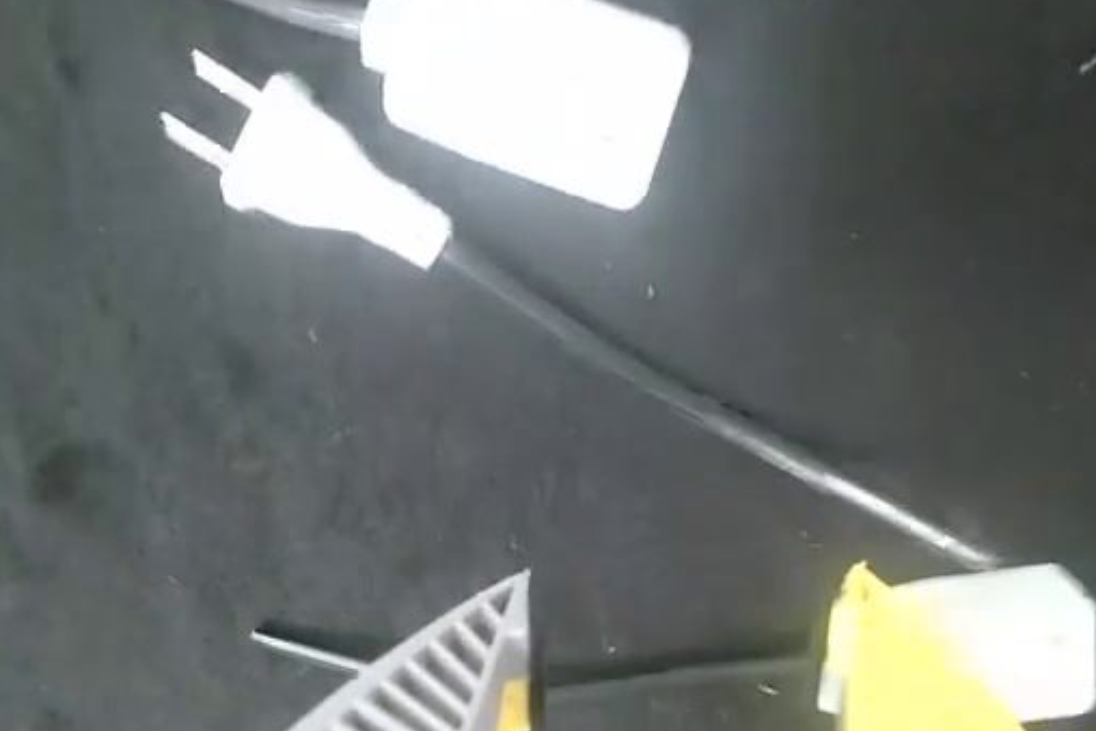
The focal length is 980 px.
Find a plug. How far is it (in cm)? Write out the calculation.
Pixel: (296, 169)
Opposite edges: (263, 213), (340, 128)
Size in pixels = sqrt((340 - 263)^2 + (213 - 128)^2) = 115 px
Actual size ≈ 2.2 cm
Distance = focal length * actual size / size in pixels = 980 * 2.2 / 115 = 18.7 cm
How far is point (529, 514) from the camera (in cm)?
21.2
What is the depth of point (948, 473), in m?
0.213
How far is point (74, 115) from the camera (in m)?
0.183
